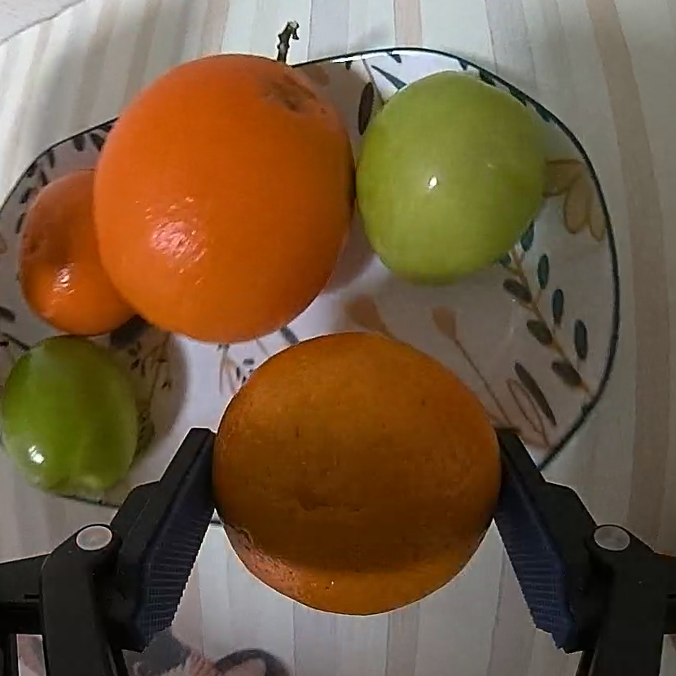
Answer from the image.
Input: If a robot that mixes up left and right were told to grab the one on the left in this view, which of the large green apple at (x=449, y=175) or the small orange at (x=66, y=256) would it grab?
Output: the large green apple
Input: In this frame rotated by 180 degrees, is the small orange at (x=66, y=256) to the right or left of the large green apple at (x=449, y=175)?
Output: right
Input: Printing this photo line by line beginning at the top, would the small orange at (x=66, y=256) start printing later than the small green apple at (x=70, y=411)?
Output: no
